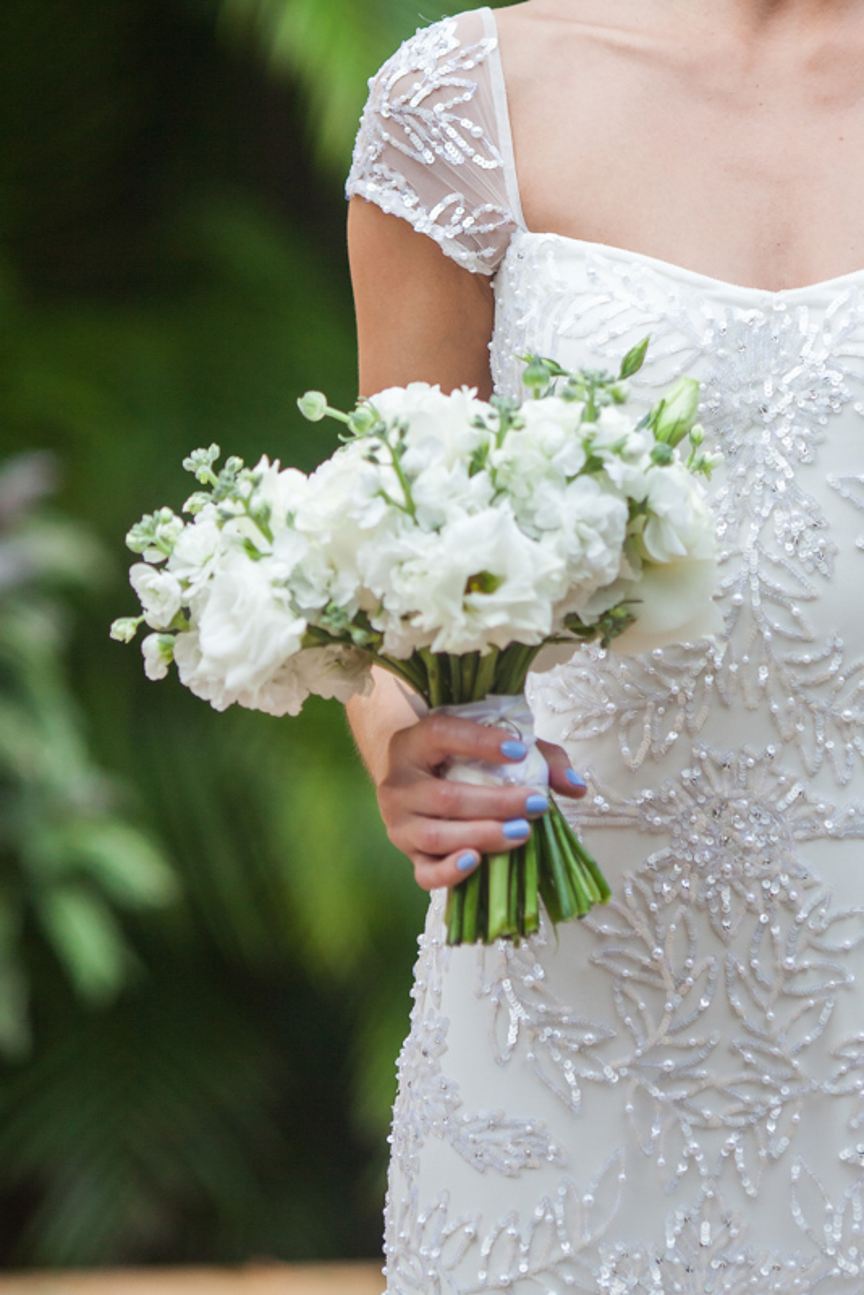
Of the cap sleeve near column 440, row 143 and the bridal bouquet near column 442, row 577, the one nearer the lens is the bridal bouquet.
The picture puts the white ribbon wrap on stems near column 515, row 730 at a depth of 104.0 centimetres.
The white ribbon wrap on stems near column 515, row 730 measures 4.7 centimetres across.
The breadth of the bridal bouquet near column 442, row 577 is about 26.8 centimetres.
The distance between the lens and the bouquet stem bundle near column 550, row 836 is 105.2 centimetres.
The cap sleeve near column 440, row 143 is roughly 8.6 centimetres across.
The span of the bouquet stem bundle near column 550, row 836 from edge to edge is 6.5 centimetres.
